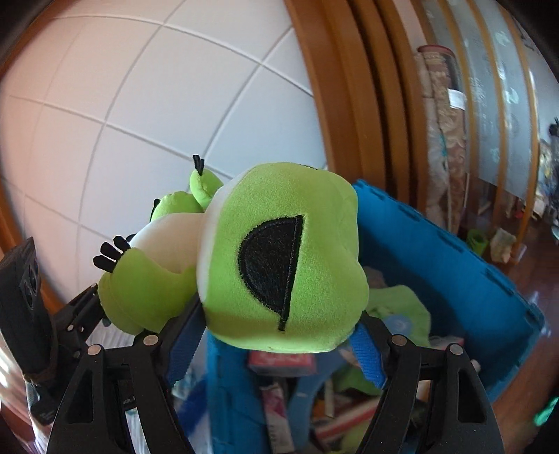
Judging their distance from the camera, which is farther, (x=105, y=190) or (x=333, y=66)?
(x=105, y=190)

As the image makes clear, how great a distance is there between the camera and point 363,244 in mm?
584

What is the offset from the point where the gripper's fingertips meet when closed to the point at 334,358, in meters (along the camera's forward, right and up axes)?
(0.136, 0.083, -0.135)

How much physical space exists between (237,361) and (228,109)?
0.707 m

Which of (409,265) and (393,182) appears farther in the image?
(393,182)

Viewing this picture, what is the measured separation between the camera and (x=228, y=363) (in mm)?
220

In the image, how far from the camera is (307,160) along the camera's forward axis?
0.768 m

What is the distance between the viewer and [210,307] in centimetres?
9.4

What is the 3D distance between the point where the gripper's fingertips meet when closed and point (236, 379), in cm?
16.1

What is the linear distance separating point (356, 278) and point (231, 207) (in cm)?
6.3

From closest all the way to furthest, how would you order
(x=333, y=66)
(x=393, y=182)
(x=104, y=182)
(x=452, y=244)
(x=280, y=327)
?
(x=280, y=327) → (x=452, y=244) → (x=333, y=66) → (x=104, y=182) → (x=393, y=182)

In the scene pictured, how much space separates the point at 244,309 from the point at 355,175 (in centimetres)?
75.8

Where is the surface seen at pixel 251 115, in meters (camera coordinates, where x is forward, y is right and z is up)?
(0.645, -0.080, 0.417)

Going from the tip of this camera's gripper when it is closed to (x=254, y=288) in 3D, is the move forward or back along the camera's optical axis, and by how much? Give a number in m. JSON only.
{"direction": "back", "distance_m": 0.043}

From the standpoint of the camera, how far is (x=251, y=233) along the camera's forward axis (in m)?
0.089

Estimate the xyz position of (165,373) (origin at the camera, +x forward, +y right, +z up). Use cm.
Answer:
(5.8, -3.9, -4.7)

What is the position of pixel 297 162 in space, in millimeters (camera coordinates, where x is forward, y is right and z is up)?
(763, 82, 281)

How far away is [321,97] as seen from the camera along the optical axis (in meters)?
0.567

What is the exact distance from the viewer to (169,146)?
2.026 ft

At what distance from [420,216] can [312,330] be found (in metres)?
0.369

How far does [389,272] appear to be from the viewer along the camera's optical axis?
0.473 m

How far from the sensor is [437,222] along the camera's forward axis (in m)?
0.881

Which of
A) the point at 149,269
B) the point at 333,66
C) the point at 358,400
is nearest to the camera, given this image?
the point at 149,269

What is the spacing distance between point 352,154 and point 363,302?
0.724 m

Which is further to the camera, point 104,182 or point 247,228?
point 104,182

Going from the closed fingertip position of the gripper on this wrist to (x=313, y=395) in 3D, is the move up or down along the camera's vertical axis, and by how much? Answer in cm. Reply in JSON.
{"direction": "down", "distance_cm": 17.4}

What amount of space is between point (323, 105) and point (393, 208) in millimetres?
409
